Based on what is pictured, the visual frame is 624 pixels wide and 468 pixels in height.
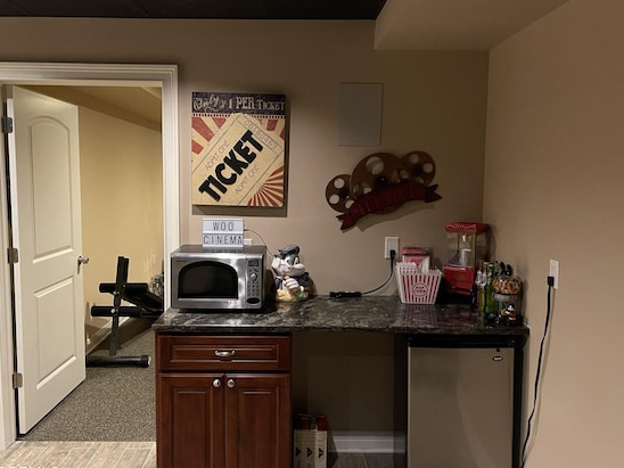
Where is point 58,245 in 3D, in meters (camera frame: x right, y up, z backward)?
(-1.68, -0.08, -3.19)

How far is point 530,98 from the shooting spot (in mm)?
2216

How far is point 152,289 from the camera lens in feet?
17.5

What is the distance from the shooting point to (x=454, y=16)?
6.81ft

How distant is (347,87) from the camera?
2624 mm

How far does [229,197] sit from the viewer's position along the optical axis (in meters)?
2.64

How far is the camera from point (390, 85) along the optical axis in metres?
2.64

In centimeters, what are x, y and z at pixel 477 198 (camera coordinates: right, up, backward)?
(91, 20, -273)

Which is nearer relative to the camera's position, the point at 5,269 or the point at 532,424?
the point at 532,424

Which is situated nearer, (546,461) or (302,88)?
(546,461)

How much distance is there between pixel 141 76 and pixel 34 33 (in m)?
0.61

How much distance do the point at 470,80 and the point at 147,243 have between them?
4.29 meters

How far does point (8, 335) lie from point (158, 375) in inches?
44.9

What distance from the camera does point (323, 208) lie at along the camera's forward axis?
8.88ft

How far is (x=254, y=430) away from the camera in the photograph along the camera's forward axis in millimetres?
2245

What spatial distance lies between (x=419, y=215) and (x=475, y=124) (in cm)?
58

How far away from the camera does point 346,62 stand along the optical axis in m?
2.62

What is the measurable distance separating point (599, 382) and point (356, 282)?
4.20ft

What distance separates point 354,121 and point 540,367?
1485mm

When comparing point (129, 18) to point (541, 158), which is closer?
point (541, 158)

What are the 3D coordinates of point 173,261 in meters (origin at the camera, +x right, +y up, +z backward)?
(-0.66, -0.13, -2.32)
